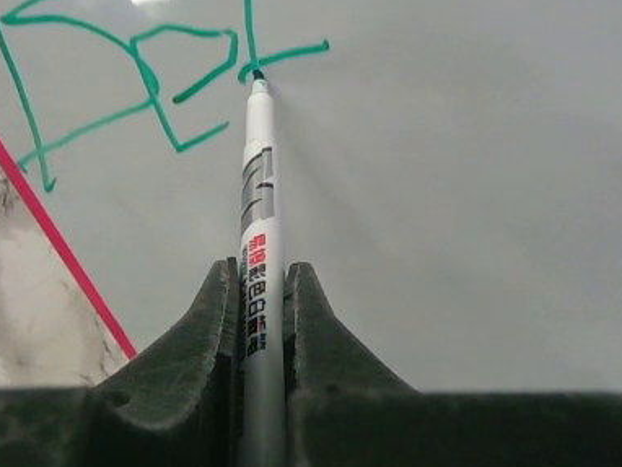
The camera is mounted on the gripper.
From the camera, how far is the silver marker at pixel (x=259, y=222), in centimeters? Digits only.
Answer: 15.0
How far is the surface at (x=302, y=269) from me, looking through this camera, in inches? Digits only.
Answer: 5.7
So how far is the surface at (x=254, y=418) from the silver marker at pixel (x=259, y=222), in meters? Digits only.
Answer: 0.057
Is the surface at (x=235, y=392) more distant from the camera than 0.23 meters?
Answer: No
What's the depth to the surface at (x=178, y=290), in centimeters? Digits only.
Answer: 25.9
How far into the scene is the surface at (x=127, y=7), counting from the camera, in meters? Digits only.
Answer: 0.185
